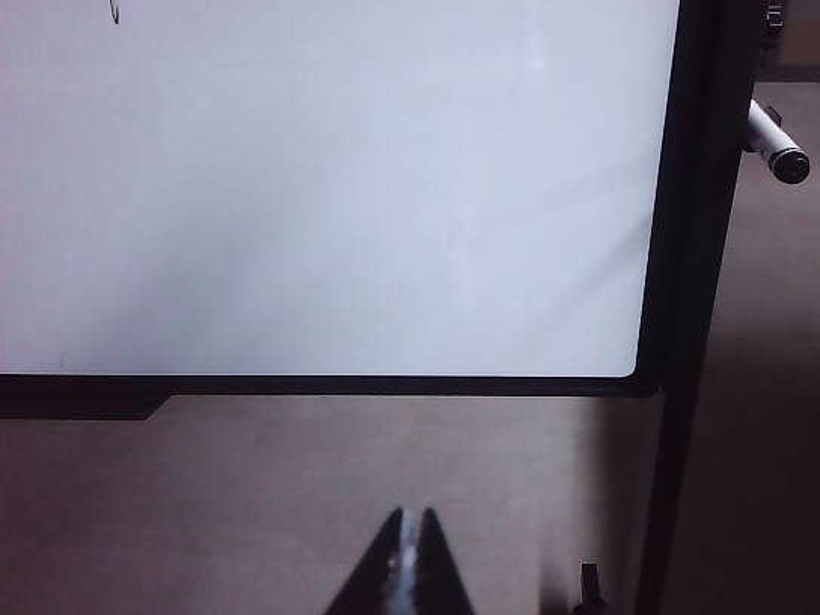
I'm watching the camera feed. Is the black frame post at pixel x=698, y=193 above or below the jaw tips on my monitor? above
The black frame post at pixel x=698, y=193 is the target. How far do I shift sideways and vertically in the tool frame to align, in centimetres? 12.1 centimetres right, 8.3 centimetres down
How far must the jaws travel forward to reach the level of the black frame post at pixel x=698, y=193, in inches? 10.6 inches
